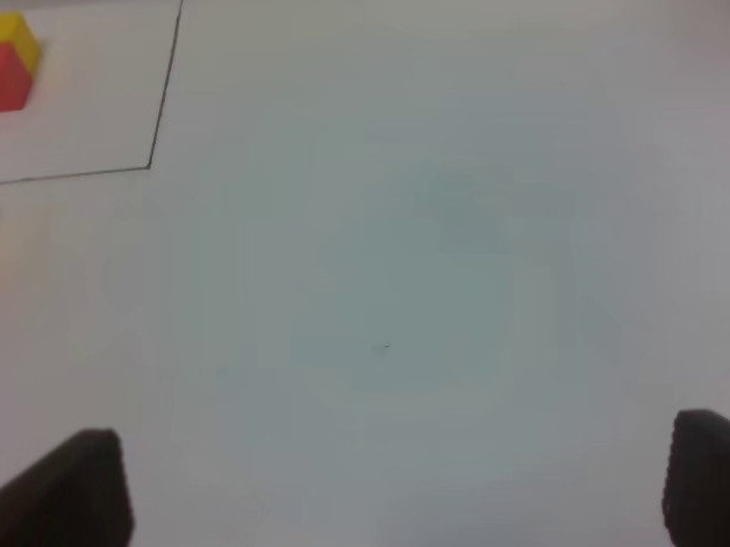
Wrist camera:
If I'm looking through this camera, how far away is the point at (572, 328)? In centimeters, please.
Depth: 42.5cm.

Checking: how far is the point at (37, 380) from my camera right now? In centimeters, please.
It's about 44.0cm away.

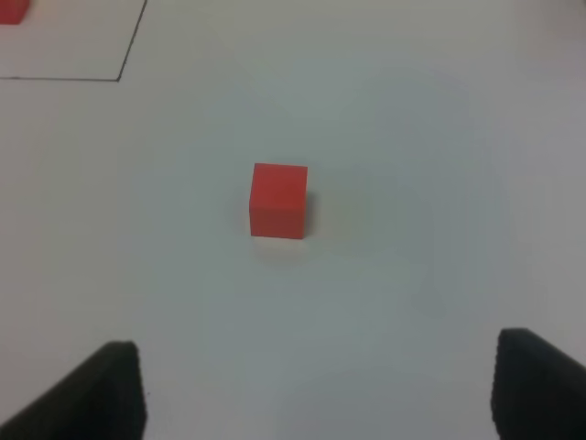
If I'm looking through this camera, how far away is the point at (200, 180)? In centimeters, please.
Depth: 45.1cm.

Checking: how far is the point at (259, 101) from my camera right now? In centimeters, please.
It's about 51.0cm away.

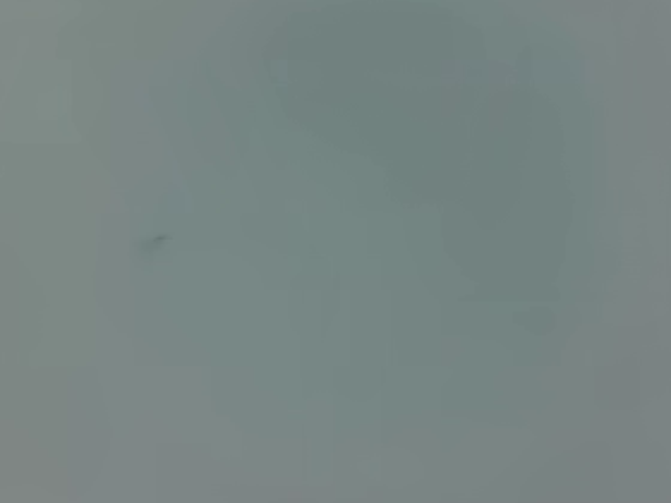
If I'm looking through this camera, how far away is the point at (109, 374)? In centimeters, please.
Depth: 39.2cm.

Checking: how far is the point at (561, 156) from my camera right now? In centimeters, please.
It's about 42.2cm away.

